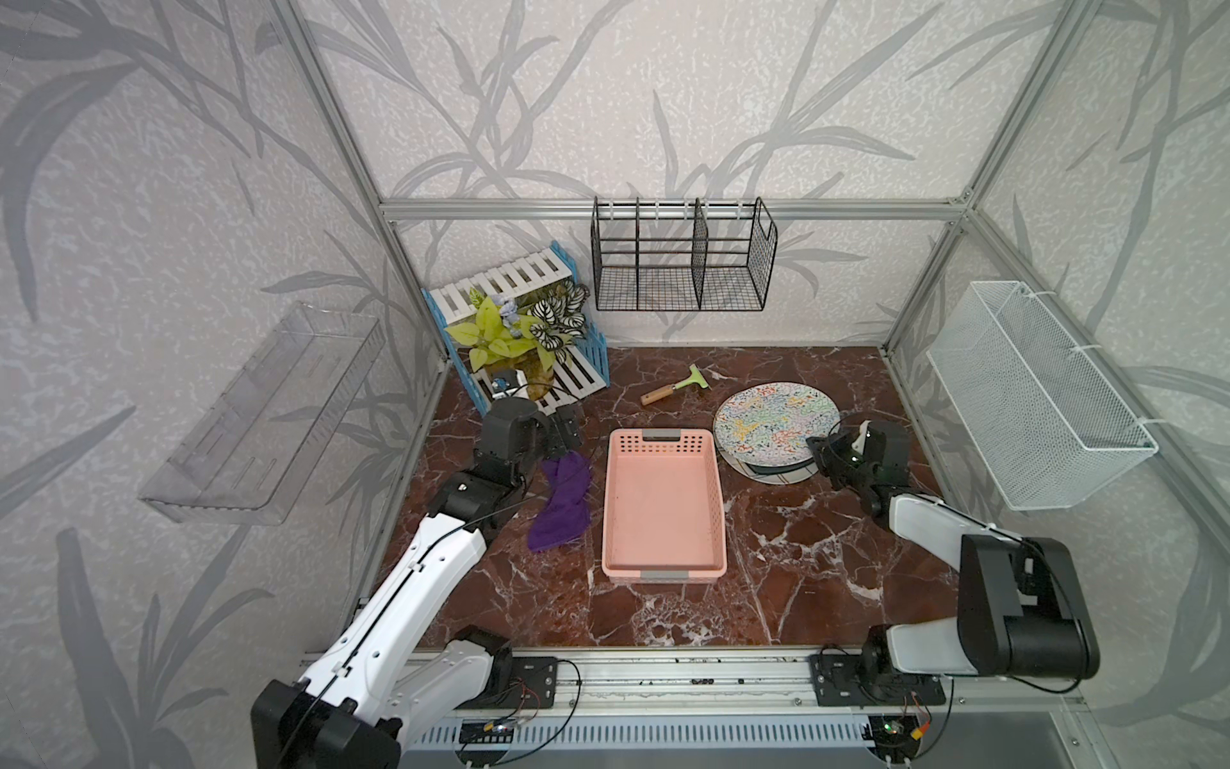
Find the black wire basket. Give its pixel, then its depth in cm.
(646, 256), 107.6 cm
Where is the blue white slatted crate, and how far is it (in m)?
(446, 302), 0.926 m
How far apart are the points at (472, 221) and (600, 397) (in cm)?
47.7
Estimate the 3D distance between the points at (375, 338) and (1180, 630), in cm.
119.7
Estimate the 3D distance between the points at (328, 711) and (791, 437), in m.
0.81
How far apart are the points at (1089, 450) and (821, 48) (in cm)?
71.6
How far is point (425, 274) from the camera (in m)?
1.09
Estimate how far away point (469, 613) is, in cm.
82.2
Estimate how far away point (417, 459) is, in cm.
103.8
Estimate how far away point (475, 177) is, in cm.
93.3
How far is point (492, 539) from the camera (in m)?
0.54
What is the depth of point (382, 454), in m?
1.01
